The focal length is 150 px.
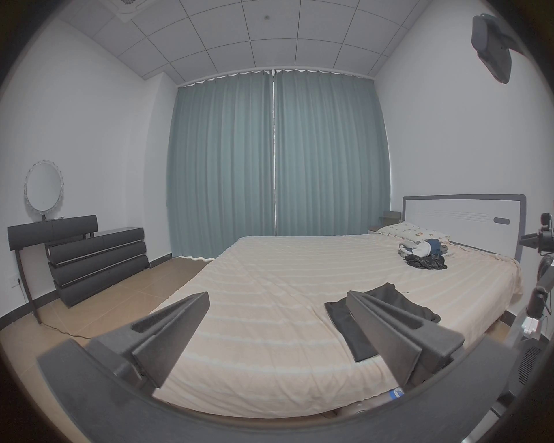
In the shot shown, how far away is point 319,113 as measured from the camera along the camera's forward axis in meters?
1.768

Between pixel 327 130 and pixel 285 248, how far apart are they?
5.589 ft

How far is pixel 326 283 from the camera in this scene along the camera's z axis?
59.4cm

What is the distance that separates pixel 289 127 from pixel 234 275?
75.96 inches

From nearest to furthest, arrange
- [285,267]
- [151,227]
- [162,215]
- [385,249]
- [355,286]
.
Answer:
[355,286], [285,267], [385,249], [151,227], [162,215]

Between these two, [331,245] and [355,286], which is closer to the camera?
[355,286]

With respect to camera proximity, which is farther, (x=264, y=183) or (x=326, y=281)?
(x=264, y=183)

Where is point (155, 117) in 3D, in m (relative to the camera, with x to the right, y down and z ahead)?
(-1.695, -1.463, 1.458)

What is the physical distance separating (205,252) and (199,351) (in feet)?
6.494

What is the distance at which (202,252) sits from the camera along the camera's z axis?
2037 mm

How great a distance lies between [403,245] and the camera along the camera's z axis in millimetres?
858

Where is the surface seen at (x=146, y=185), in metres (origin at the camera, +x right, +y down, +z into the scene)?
(-1.675, -0.470, 1.529)

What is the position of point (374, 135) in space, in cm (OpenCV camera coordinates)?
(142.5, -125.8, 176.3)

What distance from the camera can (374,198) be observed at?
6.243 feet

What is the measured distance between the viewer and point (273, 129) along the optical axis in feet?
5.945

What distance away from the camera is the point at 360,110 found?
1.723 m

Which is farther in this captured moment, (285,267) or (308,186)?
(308,186)

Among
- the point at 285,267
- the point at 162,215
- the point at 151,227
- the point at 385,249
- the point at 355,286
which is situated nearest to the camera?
the point at 355,286

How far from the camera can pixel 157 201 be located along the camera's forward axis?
174.0 centimetres

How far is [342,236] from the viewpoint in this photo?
1.511 metres

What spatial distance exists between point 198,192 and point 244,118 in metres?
1.209

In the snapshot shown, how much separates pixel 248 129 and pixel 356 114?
1584 mm

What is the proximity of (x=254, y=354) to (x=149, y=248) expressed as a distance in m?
2.083
